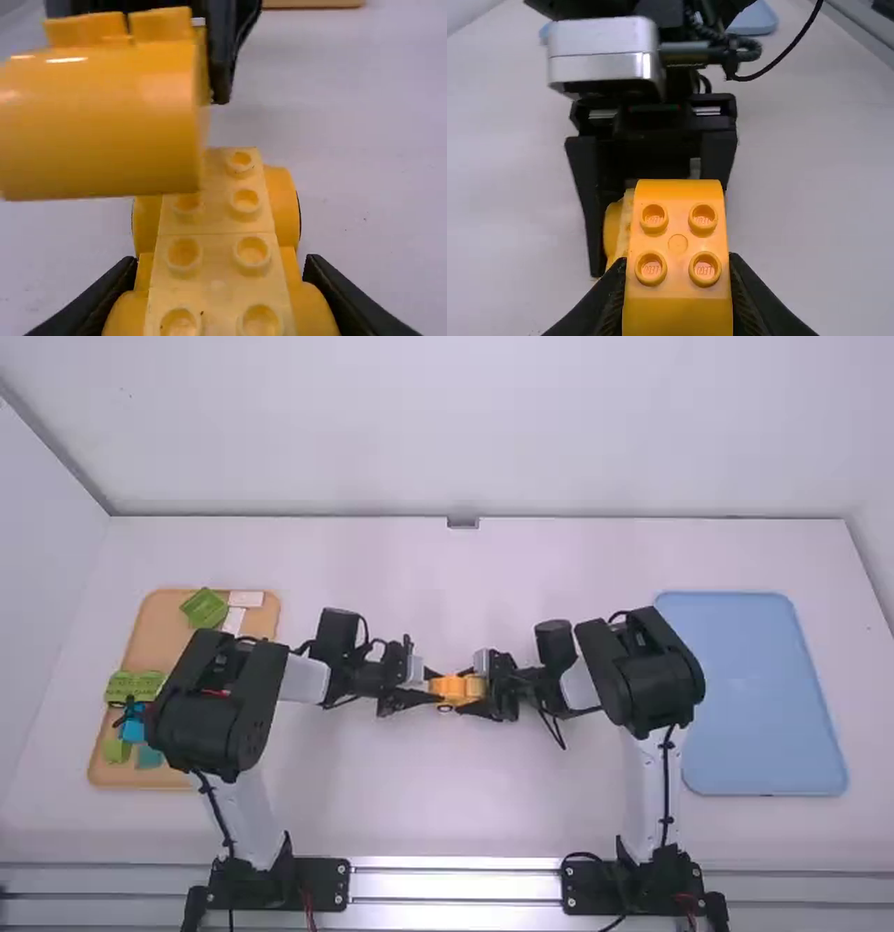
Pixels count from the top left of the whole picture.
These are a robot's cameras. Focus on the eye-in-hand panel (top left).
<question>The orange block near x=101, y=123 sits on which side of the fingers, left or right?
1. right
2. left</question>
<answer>2. left</answer>
